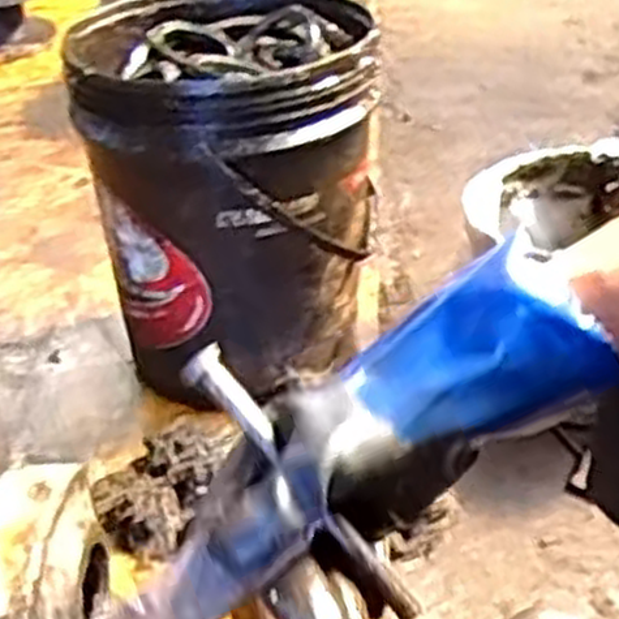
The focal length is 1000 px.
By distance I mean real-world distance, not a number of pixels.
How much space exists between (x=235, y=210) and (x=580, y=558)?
45.0 centimetres

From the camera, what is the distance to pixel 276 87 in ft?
2.93

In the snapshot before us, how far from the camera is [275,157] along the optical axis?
3.046 ft

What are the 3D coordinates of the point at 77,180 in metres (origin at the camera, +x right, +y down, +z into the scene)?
(-0.384, -0.214, 1.649)

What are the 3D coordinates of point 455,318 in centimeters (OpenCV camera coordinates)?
(6.6, 0.4, 45.1)

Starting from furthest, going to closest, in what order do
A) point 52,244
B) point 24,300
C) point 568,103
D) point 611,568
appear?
point 568,103 > point 52,244 > point 24,300 > point 611,568

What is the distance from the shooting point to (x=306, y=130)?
93.0 cm

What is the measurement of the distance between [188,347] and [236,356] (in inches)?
2.03

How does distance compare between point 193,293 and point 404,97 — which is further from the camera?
point 404,97

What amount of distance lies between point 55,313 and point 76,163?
1.778 ft

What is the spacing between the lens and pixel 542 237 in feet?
3.93

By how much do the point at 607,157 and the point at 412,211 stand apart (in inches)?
14.52

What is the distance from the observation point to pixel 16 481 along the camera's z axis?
2.475 feet

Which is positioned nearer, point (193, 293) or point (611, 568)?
point (611, 568)

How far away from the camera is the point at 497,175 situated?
3.783 feet

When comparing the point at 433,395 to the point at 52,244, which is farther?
the point at 52,244

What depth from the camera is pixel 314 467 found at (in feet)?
1.44

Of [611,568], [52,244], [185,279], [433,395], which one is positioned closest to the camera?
[433,395]

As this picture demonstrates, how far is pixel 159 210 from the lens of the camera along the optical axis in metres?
0.96

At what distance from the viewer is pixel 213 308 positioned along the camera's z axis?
3.300 ft

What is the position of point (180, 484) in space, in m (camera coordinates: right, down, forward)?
(-0.122, 0.165, 0.951)

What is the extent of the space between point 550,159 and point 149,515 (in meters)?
0.63

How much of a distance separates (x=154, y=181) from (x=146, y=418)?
29.4cm
